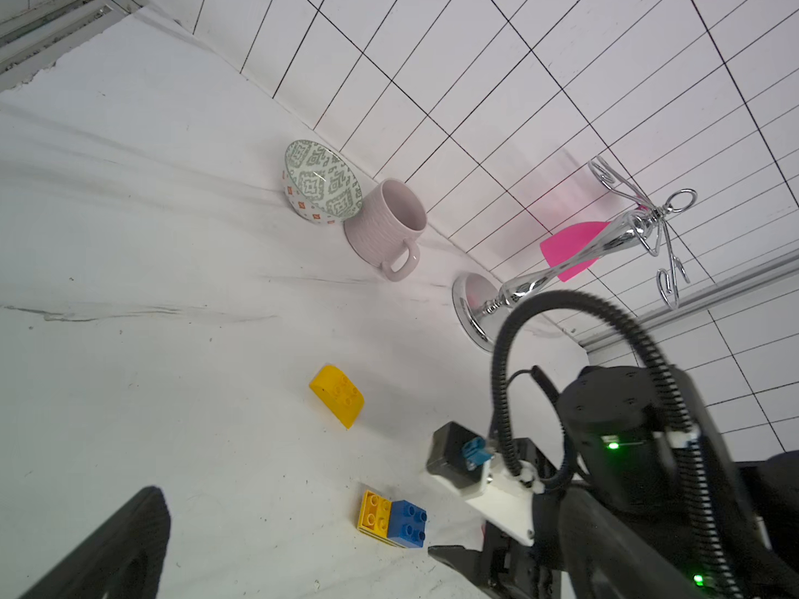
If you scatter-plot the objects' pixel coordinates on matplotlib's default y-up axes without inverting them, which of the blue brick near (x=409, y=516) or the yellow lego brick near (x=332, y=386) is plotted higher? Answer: the blue brick
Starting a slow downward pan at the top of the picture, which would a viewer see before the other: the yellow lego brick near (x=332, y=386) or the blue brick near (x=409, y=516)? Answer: the yellow lego brick
